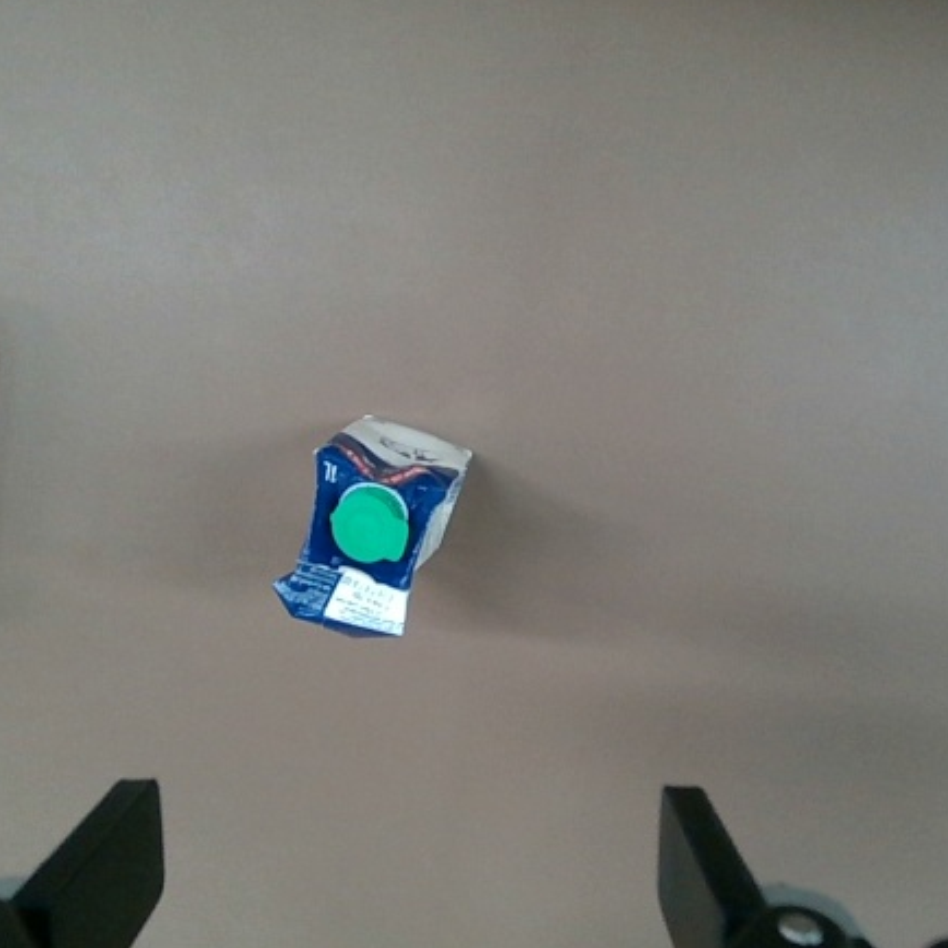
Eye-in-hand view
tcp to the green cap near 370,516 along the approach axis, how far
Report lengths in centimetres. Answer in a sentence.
Projected onto the approach axis, the distance from the fingertips to the green cap near 370,516 comes to 20.1cm.
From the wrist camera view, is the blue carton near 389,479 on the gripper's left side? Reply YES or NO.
YES
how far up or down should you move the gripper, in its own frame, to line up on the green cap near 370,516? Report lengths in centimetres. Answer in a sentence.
The up/down offset of the green cap near 370,516 from the tool axis, in the gripper's frame, is 2.9cm up.
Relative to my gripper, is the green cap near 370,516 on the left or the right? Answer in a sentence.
To grasp the green cap near 370,516, the jaws have to slide left.
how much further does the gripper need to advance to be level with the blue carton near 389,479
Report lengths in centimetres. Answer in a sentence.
The blue carton near 389,479 lies ahead of the gripper tips, along the gripper axis, by 22.1cm.
